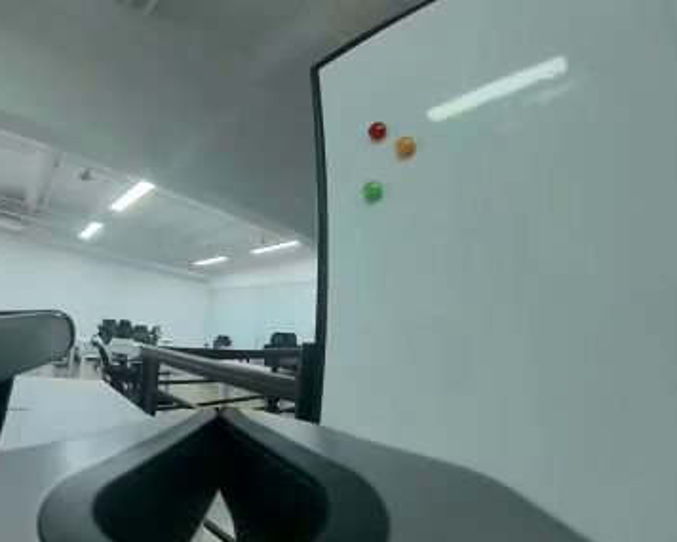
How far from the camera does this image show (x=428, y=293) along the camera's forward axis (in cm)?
37.4

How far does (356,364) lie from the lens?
406 millimetres

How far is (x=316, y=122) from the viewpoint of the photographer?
1.753 ft

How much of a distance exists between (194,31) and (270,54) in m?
0.697

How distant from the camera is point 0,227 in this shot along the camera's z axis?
2829 mm

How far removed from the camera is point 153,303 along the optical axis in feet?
15.648

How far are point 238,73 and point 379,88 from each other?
2.559 metres

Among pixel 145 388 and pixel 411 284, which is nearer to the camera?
pixel 411 284

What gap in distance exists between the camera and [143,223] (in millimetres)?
4278

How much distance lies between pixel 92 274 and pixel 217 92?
4449mm

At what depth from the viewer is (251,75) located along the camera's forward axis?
233.3 cm

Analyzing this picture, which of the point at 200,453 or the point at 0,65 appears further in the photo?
the point at 0,65

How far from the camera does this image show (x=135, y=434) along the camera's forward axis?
6.6cm

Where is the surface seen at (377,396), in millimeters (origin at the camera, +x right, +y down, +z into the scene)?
(58, 164, 380)

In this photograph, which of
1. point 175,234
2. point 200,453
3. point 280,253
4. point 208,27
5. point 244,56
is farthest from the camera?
point 280,253

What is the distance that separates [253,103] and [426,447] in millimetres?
2926

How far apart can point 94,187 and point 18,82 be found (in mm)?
3302

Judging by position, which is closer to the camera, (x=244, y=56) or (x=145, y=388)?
(x=145, y=388)

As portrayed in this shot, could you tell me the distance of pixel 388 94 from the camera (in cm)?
45.0

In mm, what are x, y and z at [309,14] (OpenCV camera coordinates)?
(-70, -2046, 1893)

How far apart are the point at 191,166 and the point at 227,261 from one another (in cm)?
370.0

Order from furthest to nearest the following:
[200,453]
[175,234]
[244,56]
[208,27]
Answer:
[175,234]
[244,56]
[208,27]
[200,453]

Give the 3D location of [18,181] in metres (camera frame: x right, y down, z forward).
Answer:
(-4.850, -1.507, 2.531)
